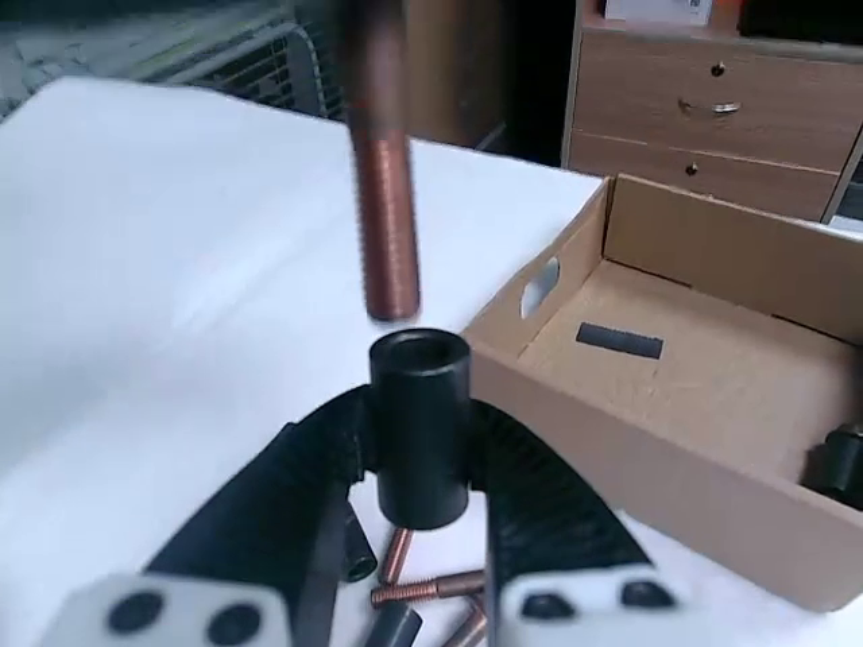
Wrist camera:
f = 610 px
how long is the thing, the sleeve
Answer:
44 mm
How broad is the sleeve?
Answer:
20 mm
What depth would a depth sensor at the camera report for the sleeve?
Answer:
122 mm
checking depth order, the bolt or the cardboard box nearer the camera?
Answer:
the bolt
